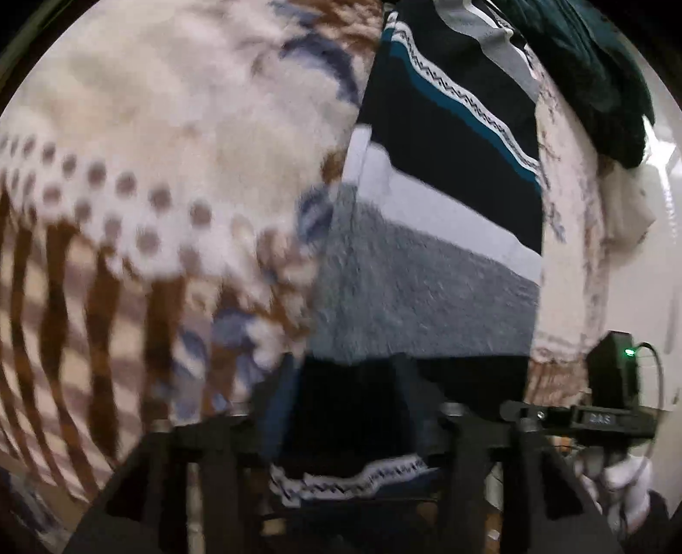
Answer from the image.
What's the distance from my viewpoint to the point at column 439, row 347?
Roughly 15.3 cm.

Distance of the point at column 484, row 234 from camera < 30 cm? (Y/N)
Y

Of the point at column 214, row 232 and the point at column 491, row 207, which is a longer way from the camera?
The point at column 491, row 207 is further away.

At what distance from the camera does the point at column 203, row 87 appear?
Close to 8.6 cm.

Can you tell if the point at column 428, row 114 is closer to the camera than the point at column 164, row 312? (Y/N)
N

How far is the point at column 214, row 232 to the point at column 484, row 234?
Close to 17.1 cm.

